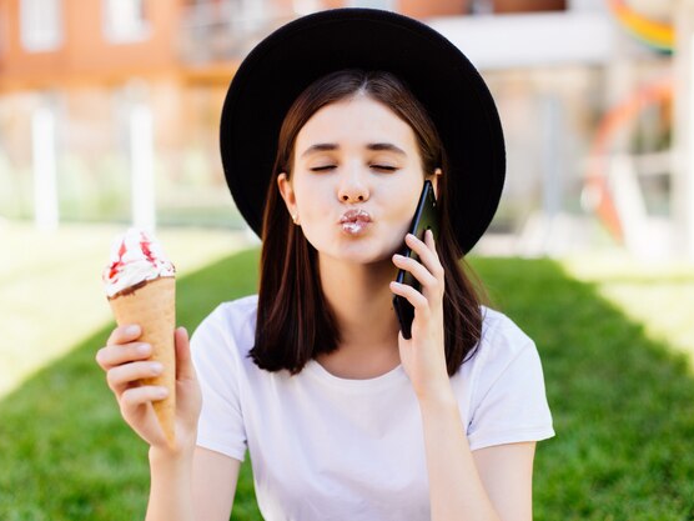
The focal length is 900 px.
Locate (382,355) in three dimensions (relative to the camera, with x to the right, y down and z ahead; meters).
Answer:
(0.08, 0.23, 2.15)

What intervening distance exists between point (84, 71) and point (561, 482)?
20422 mm

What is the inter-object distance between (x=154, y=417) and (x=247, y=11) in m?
18.8

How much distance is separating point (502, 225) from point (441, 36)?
8.95 m

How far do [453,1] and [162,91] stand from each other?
23.2ft

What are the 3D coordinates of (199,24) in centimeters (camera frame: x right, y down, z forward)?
(-331, -528, 2024)

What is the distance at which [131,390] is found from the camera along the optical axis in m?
1.50

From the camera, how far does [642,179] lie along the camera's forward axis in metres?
11.4

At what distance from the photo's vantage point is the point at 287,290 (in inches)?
87.3

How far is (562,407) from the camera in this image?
4.31 meters

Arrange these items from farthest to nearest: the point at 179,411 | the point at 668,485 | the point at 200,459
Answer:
the point at 668,485 → the point at 200,459 → the point at 179,411

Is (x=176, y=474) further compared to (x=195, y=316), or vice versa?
(x=195, y=316)

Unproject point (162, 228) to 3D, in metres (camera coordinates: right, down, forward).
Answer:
(-2.70, -0.48, 13.25)

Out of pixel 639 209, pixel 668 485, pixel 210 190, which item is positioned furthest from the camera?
pixel 210 190

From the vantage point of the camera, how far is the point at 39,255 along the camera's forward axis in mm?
10421

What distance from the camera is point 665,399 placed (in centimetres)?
424

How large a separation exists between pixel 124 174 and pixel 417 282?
12.3m

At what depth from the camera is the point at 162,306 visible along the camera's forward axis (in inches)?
62.4

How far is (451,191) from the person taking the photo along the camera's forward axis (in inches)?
88.2

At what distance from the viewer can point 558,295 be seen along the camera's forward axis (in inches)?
252

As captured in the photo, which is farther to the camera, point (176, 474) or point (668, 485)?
point (668, 485)

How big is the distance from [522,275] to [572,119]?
5502 millimetres
